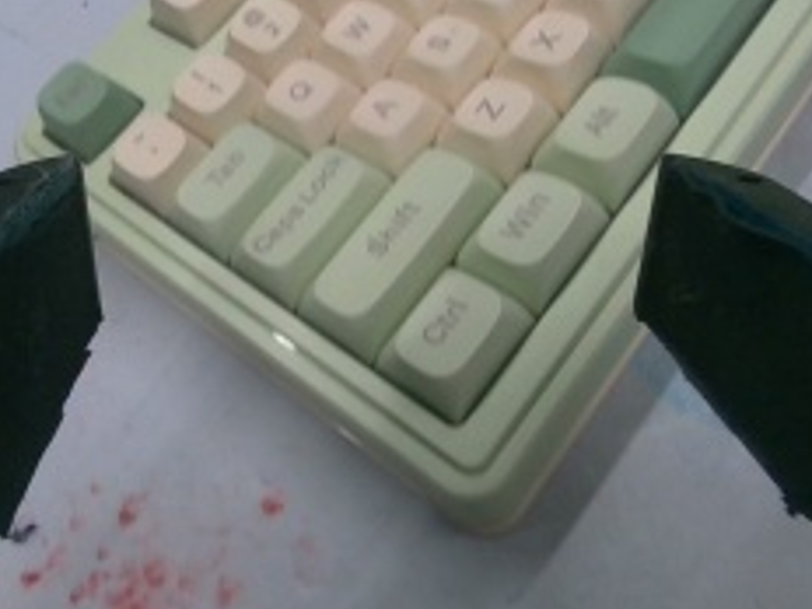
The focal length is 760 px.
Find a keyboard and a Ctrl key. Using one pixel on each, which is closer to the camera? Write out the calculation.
Keyboard: at (474, 15), depth: about 15.7 cm
Ctrl key: at (446, 355), depth: about 12.2 cm
Comparison: 12.2 < 15.7
Closer: Ctrl key
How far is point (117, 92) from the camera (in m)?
0.173
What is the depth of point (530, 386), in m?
0.123
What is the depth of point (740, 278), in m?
0.084
